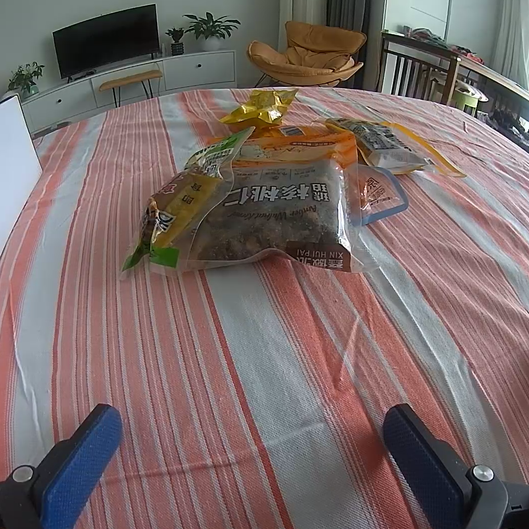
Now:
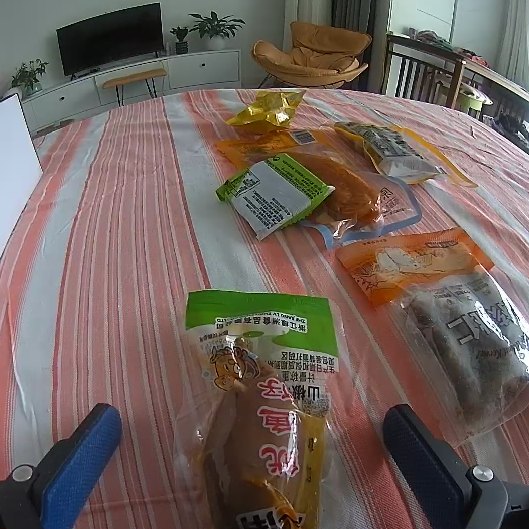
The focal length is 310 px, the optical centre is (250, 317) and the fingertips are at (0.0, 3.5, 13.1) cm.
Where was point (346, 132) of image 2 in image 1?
[336, 128]
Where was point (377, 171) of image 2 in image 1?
[366, 163]
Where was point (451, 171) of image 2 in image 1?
[440, 163]
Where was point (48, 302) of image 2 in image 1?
[49, 293]
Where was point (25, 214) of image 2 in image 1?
[26, 211]
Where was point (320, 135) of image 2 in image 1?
[310, 130]
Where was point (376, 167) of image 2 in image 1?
[365, 159]
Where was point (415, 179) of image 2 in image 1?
[403, 170]
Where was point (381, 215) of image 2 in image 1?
[368, 203]
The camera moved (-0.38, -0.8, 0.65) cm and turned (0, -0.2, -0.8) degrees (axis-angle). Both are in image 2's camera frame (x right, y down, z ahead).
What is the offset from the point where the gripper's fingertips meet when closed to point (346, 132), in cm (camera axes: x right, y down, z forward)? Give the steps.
Match in image 1: (336, 128)
Lens distortion: too large to triangulate
Depth by eye ~ 24.0 cm
Right of the camera ~ 8.9 cm
Down from the camera ~ -17.1 cm
From the fingertips = (right, down, depth) - fingertips = (8.9, -17.1, 24.0) - (0.0, 3.5, 13.1) = (8.9, -20.6, 10.9) cm
Between the fingers? no
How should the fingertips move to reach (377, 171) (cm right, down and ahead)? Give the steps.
Match in image 1: (366, 163)
Lens distortion: too large to triangulate
Depth by eye ~ 20.7 cm
Right of the camera ~ 9.9 cm
Down from the camera ~ -11.3 cm
From the fingertips = (right, down, depth) - fingertips = (9.9, -11.3, 20.7) - (0.0, 3.5, 13.1) = (9.9, -14.8, 7.6) cm
Between the fingers? no
